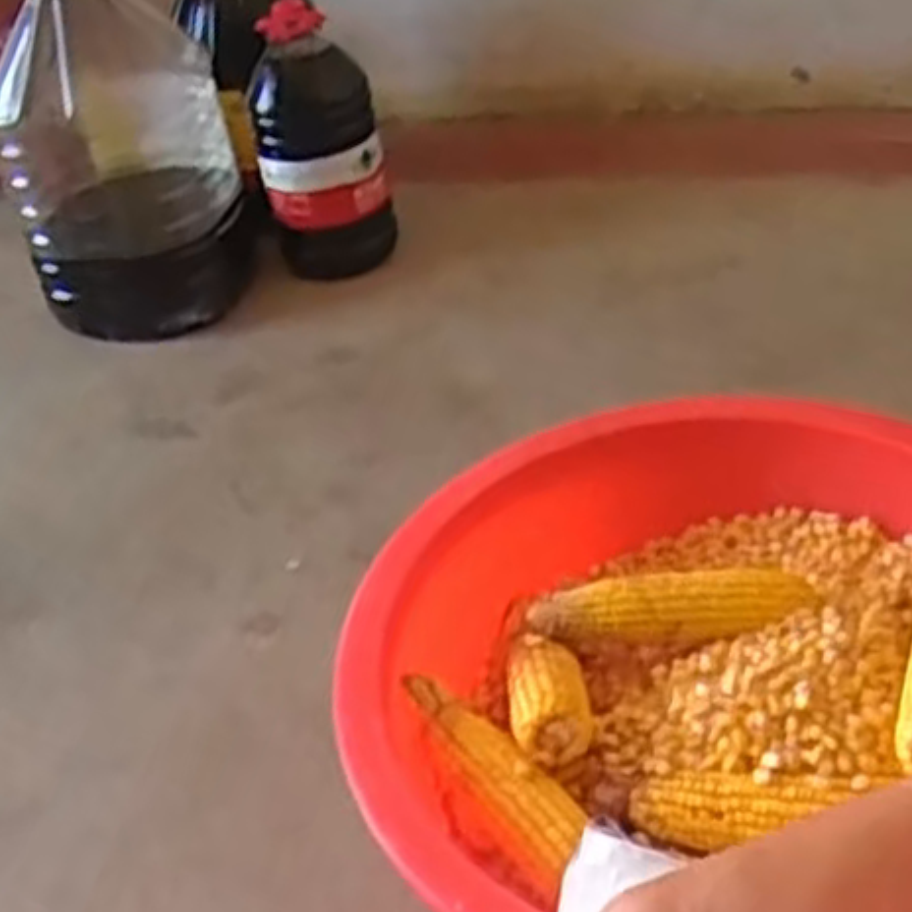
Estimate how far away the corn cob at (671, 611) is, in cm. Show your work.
Edges: (523, 618), (819, 600)
Physical size ≈ 21.4 cm
Apparent size = √((819 − 523)² + (618 − 600)²) = 297 px
Focal length ≈ 1270 px
Distance = focal length × physical size ÷ apparent size = 1270 × 21.4 ÷ 297 = 91.5 cm
